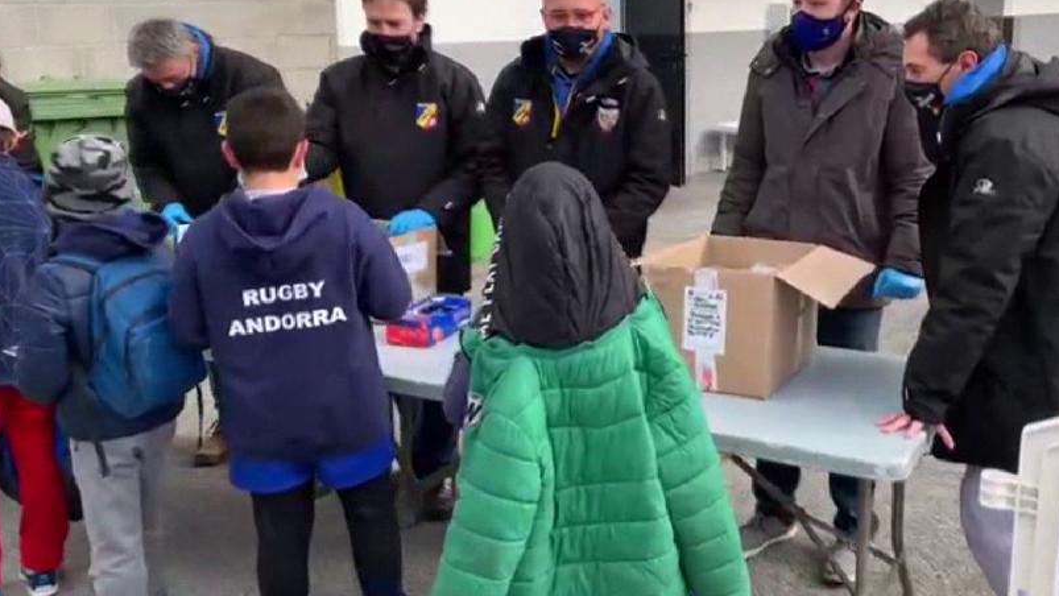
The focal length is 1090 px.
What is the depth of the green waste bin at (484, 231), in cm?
560.5
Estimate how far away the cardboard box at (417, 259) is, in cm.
312.3
